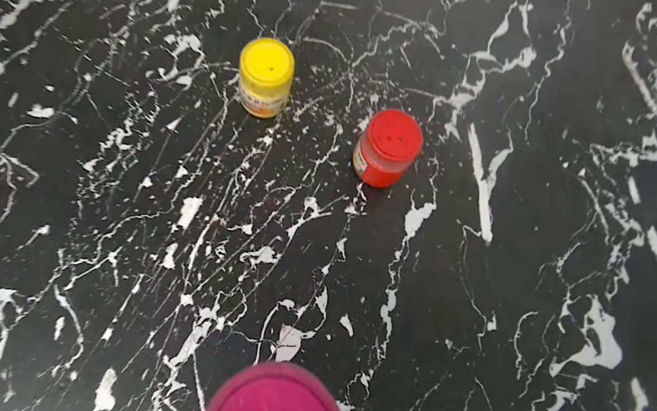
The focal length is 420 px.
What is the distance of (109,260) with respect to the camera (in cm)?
22.5

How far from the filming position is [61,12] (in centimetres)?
27.0

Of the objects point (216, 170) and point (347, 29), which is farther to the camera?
point (347, 29)

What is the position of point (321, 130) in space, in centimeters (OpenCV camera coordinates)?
(-0.7, -4.7, 28.4)

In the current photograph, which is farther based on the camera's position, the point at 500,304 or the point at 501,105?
the point at 501,105

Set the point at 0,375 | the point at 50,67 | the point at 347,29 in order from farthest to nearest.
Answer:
the point at 347,29 > the point at 50,67 > the point at 0,375

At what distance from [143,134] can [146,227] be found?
0.058 metres

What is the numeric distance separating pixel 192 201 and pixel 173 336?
0.243 feet

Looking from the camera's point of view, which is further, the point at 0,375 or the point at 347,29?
the point at 347,29

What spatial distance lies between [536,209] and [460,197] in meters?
0.053

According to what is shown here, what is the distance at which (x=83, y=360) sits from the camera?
8.10 inches

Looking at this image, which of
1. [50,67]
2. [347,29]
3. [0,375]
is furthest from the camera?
[347,29]

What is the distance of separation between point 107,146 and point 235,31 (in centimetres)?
11.8

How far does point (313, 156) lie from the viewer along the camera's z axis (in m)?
0.277

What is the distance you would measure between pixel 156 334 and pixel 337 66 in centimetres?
20.6

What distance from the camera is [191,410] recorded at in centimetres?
21.1

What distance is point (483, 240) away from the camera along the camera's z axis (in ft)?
0.929

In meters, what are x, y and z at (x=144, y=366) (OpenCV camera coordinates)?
(-0.098, 0.079, 0.212)

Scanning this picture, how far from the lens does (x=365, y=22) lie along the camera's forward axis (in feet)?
1.062

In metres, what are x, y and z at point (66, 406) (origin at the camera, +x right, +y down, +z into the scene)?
(-0.133, 0.095, 0.197)

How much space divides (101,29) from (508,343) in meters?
0.323

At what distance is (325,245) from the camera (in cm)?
25.8

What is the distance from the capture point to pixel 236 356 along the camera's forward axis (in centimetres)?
22.4
